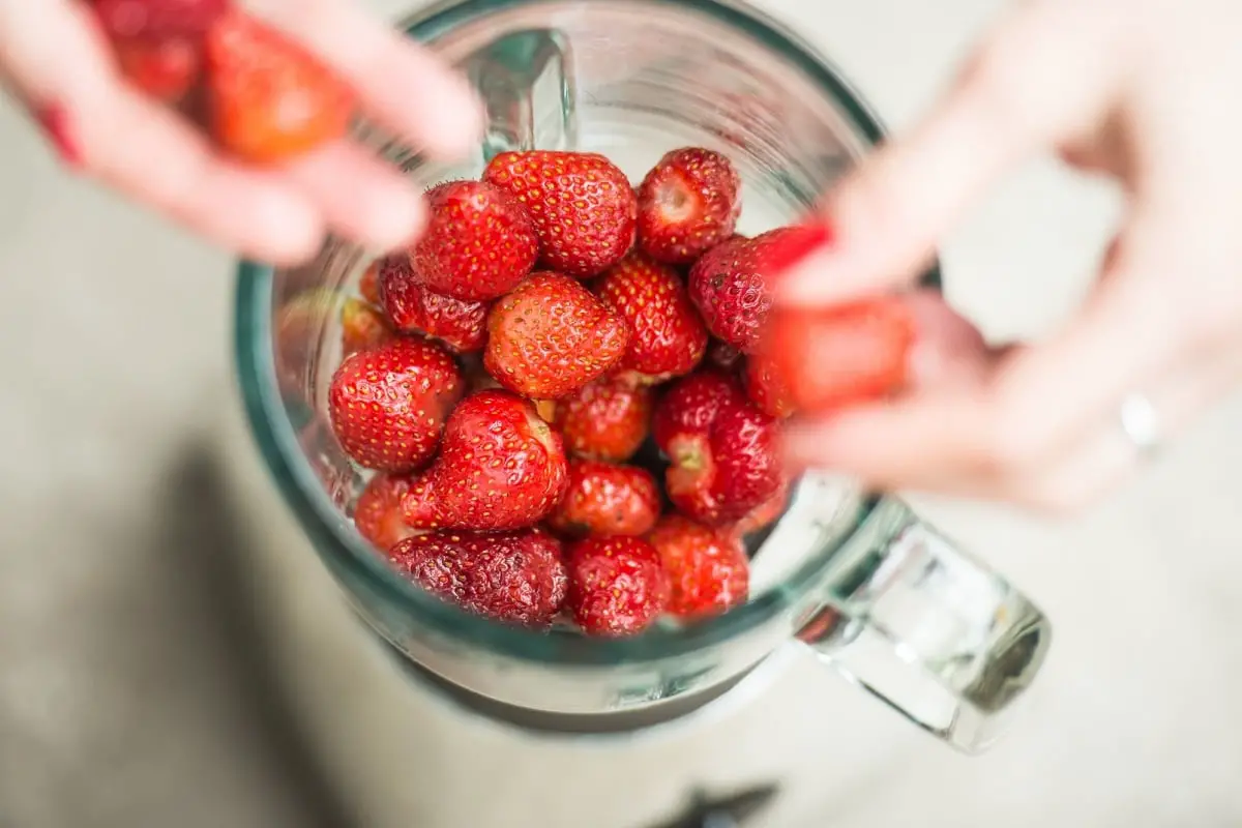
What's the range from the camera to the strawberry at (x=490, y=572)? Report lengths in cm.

31.4 centimetres from the camera.

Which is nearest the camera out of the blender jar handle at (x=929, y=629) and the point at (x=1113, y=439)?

The closer one is the point at (x=1113, y=439).

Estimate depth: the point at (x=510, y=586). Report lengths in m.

The camera is 0.313 metres from the point at (x=510, y=586).

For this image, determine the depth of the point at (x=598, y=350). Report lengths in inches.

Its depth is about 12.7 inches.

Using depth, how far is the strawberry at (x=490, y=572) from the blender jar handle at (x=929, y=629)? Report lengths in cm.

It comes to 8.3 centimetres.

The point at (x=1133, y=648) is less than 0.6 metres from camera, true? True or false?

True

